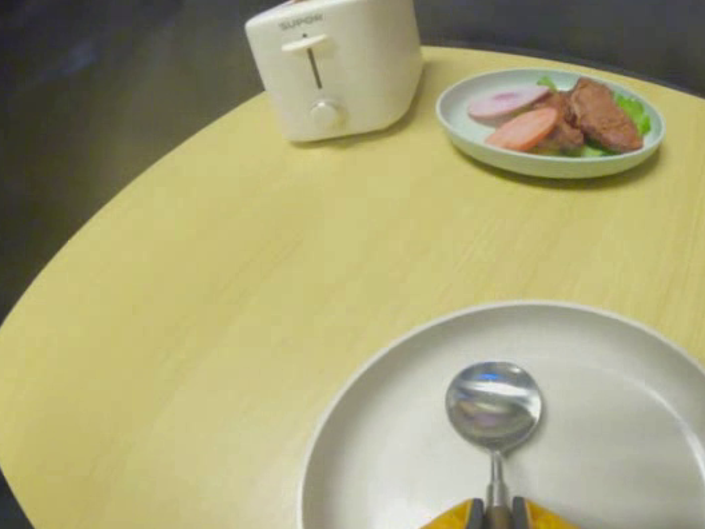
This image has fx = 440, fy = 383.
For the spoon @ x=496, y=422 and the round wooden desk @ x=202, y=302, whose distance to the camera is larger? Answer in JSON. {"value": "round wooden desk"}
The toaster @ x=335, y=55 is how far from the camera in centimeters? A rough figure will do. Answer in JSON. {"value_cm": 35}
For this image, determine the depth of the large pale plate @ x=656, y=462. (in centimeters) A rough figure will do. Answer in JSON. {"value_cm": 15}
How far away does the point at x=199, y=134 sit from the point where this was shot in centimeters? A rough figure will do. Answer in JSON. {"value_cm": 60}
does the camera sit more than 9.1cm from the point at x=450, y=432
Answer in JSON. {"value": true}
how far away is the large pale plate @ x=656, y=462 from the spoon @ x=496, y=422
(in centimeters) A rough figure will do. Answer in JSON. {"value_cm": 8}
